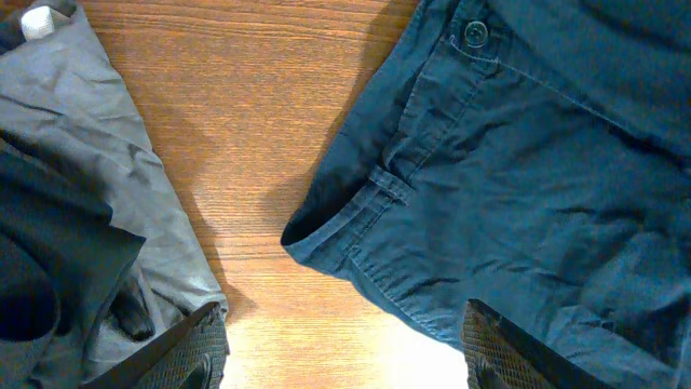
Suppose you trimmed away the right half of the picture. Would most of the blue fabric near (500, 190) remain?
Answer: no
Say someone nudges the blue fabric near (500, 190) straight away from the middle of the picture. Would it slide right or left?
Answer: right
